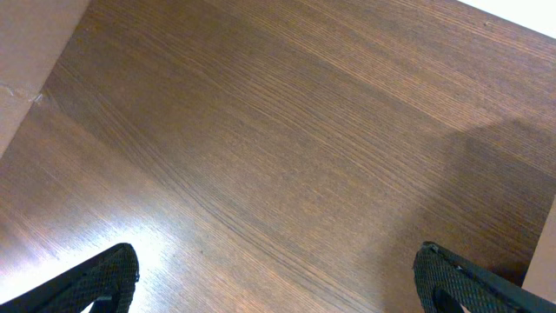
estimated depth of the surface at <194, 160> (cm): 41.9
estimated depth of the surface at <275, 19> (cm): 41.4
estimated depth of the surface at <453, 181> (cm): 34.4
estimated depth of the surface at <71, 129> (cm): 47.1
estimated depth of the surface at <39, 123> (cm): 48.7
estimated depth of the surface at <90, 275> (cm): 7.2
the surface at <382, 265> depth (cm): 35.1
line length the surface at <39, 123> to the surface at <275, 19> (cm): 44.4
